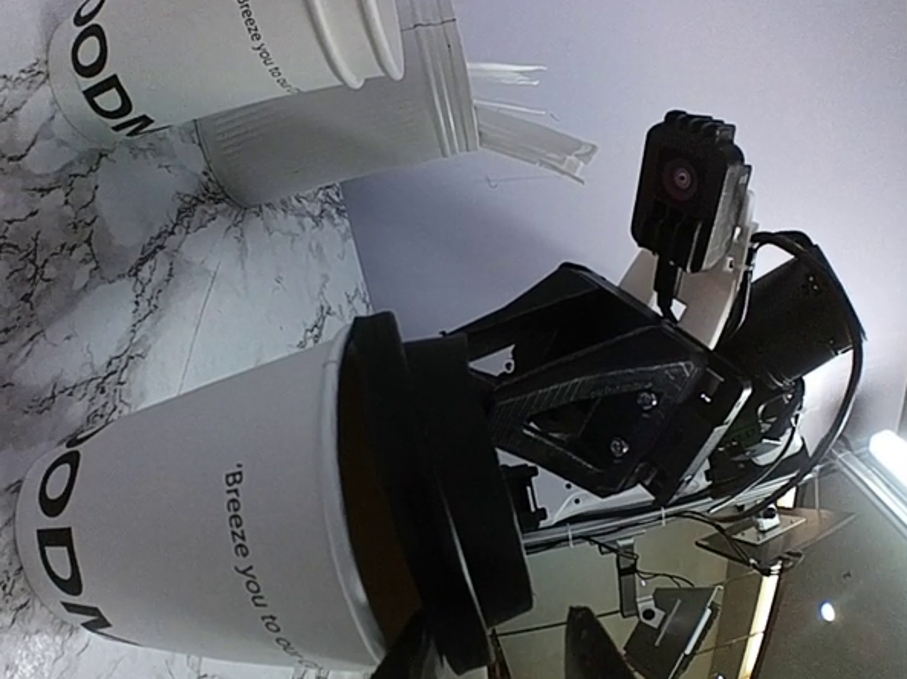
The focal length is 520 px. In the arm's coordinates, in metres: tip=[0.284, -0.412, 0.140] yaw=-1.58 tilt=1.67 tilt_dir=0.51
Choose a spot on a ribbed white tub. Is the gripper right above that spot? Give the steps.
Ribbed white tub: at (352, 123)
Spot straight below the gripper: (250, 656)
Gap right in the picture ~ -0.209 m (as if seen from straight overhead; perspective puts the point's pixel right of the landing spot)
Gap up in the picture ~ 0.139 m
Picture right, in the arm's axes = (cos(yaw), sin(yaw)) = (cos(-1.58), sin(-1.58)) = (-0.009, -1.000)
Picture up, in the arm's axes = (-sin(yaw), cos(yaw)) = (1.000, -0.009)
Move = gap right * picture right + gap up * picture up = -0.209 * (-0.009, -1.000) + 0.139 * (1.000, -0.009) = (0.141, 0.208) m
New position = tip + move = (0.284, -0.412) + (0.141, 0.208) = (0.425, -0.204) m
Length of the move = sqrt(0.141**2 + 0.208**2) = 0.251 m
Lined up (within 0.02 m)? 0.251 >= 0.02, so no
